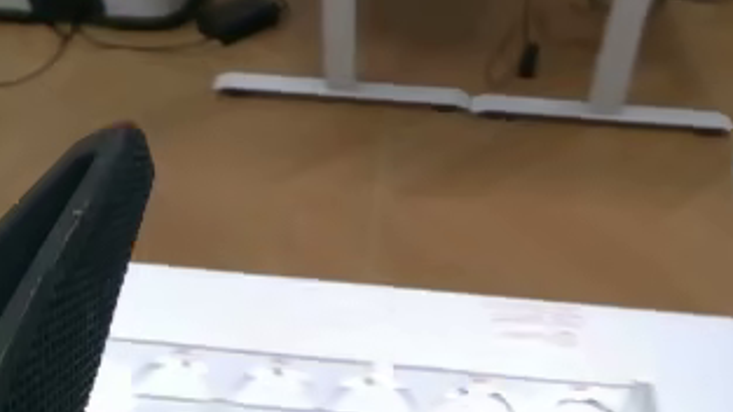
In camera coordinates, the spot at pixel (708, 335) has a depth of 380 mm.
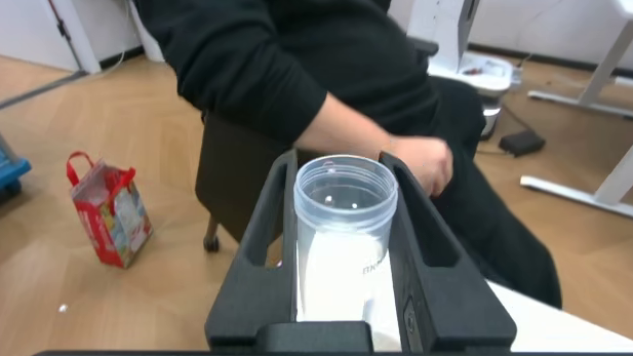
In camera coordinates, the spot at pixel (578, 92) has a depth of 2198 mm.
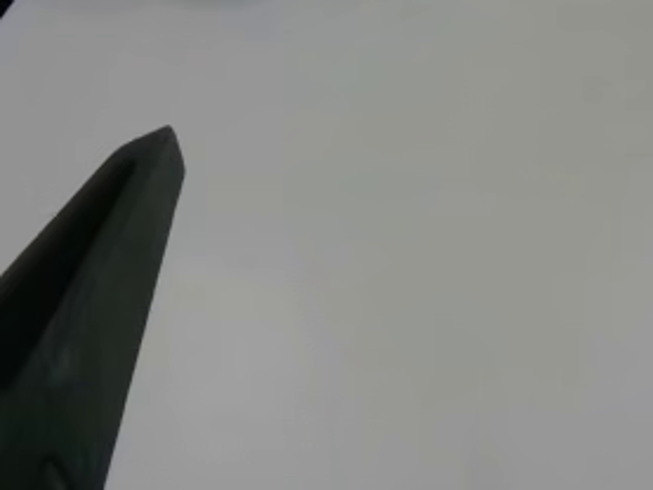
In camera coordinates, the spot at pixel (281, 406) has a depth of 261 mm.
